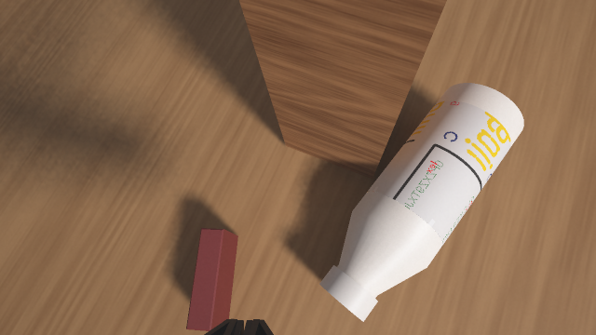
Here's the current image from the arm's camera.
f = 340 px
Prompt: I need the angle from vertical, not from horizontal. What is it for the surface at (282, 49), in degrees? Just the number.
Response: 0

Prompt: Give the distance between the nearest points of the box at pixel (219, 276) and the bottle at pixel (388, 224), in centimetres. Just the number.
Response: 5.6

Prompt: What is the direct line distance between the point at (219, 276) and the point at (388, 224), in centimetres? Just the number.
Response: 9.7

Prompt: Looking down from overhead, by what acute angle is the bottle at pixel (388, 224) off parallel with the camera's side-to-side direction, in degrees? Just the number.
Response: 51

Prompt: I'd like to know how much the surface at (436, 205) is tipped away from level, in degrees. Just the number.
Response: 19

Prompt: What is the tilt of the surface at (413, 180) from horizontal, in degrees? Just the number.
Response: 20

